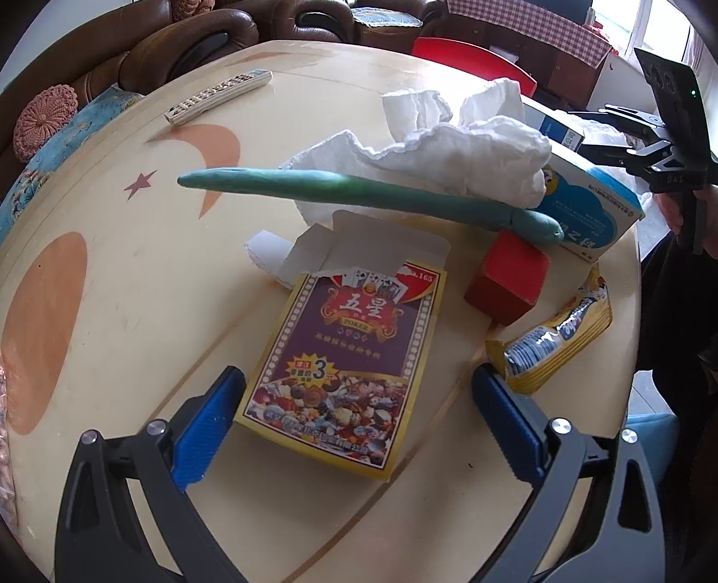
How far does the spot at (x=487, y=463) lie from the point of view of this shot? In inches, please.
approximately 3.9 inches

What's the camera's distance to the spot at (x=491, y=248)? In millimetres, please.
approximately 115 millimetres

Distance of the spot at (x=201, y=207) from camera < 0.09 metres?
nope

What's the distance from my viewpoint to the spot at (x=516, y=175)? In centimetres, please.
approximately 8.0 centimetres

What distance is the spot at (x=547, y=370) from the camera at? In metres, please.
approximately 0.095 metres

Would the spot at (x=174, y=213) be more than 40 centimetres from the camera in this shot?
nope

